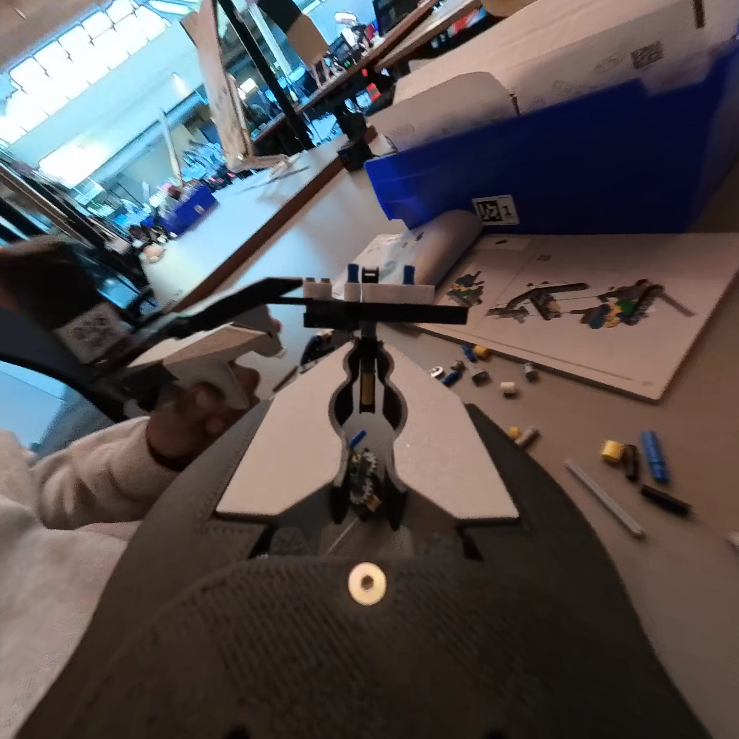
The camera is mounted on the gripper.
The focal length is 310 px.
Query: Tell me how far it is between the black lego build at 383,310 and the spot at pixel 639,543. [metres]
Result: Around 0.148m
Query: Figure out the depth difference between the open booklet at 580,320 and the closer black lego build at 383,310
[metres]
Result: Around 0.070m
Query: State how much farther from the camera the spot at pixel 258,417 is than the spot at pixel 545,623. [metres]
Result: Around 0.043m
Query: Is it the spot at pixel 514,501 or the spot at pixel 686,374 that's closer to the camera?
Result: The spot at pixel 514,501
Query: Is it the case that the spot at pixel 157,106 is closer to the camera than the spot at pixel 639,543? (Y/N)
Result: N
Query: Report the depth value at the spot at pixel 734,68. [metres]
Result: Around 0.140m
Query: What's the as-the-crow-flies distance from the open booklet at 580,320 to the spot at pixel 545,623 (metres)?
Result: Around 0.207m
